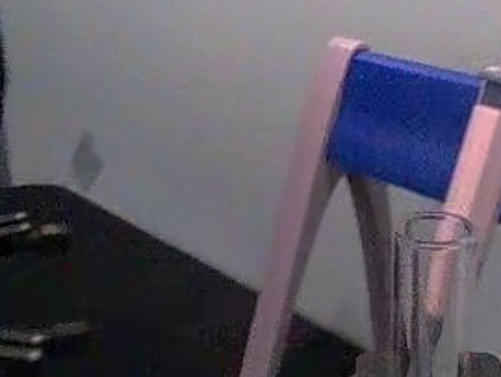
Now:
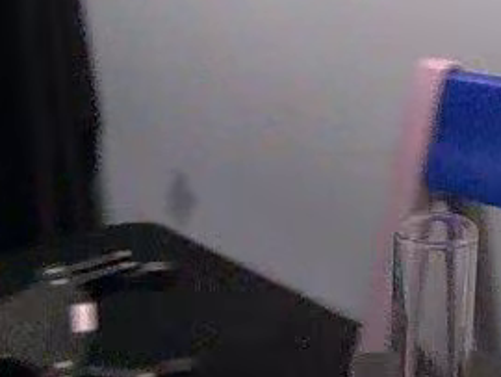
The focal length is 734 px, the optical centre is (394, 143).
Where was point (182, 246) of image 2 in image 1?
[82, 209]
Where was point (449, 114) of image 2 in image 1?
[355, 93]
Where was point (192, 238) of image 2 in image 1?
[93, 202]
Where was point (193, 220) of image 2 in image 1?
[97, 183]
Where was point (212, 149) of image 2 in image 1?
[120, 114]
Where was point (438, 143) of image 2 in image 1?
[342, 121]
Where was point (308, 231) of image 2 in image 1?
[216, 200]
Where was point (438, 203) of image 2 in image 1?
[340, 179]
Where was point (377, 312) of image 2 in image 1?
[275, 284]
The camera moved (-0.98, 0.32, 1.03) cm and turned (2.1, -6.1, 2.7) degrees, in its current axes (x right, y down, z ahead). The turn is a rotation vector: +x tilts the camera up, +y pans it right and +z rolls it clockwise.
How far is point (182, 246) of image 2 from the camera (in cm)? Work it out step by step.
Match in image 1: (82, 209)
Lens distortion: small
With the camera's turn undone = (82, 209) rotated by (-2.1, 6.1, -2.7) degrees = (173, 246)
Shift in x = 173 - 182 = -9 px, too small to triangulate
Estimated depth ≈ 87.0 cm
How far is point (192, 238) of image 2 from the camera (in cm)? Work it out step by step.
Match in image 1: (93, 202)
Lens distortion: small
With the camera's turn undone = (93, 202) rotated by (-2.1, 6.1, -2.7) degrees = (183, 238)
Shift in x = 183 - 192 = -9 px, too small to triangulate
Estimated depth ≈ 89.2 cm
